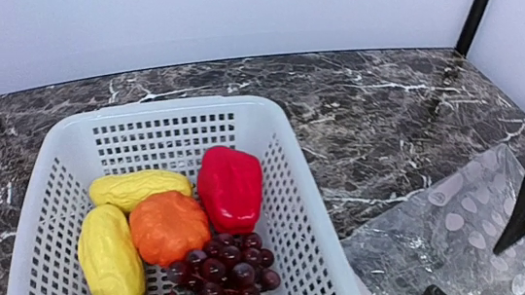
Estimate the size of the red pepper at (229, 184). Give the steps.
Physical span ≈ 8.9 cm
Edge pixels: (229, 148), (229, 233)
Span in pixels = 233 - 148 = 85 px
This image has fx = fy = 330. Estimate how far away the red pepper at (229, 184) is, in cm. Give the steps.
Distance = focal length * physical span / span in pixels = 330 * 8.9 / 85 = 34.6 cm
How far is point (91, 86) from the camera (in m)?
0.51
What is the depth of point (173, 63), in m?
0.61
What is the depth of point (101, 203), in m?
0.31
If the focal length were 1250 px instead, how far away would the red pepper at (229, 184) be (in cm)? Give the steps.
Distance = focal length * physical span / span in pixels = 1250 * 8.9 / 85 = 130.9 cm
